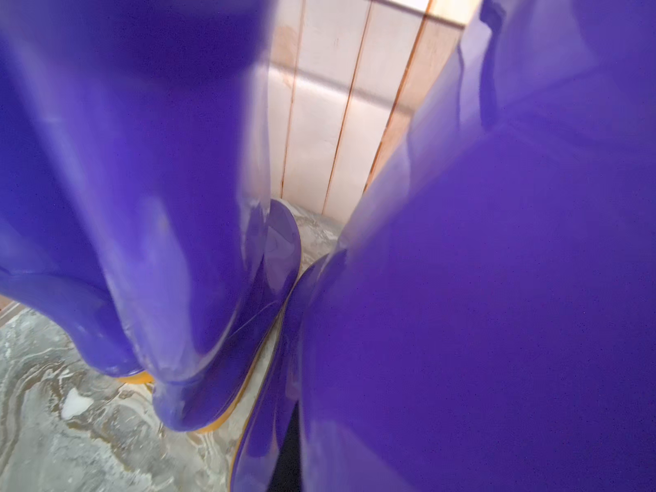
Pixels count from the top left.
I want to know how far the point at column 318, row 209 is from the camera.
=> 41.3 centimetres
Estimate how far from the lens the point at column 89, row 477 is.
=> 17.6 centimetres
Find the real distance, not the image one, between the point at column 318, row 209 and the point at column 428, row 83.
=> 20.1 centimetres
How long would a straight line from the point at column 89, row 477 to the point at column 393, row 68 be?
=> 40.4 centimetres
